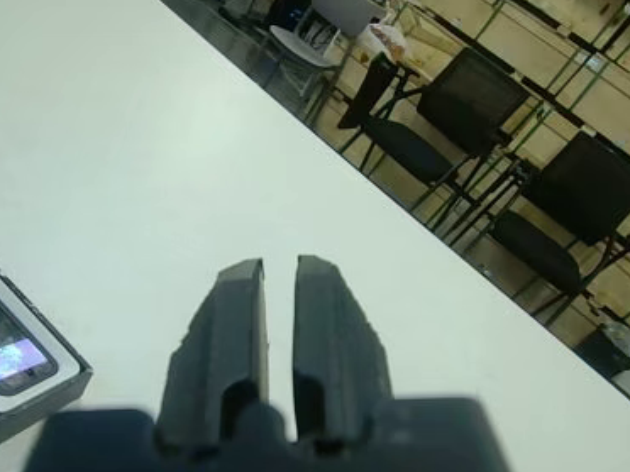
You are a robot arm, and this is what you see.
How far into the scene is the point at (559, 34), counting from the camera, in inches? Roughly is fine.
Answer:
That's 104 inches.
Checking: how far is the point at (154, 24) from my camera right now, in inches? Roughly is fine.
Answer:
Around 28 inches.
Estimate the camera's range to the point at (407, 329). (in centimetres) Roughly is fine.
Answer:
Its depth is about 45 centimetres.
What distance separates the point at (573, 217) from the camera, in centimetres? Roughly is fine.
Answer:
About 238 centimetres from the camera.
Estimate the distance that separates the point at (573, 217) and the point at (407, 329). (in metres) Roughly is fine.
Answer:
About 2.21 metres.
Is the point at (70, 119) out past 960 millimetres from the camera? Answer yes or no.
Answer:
No.
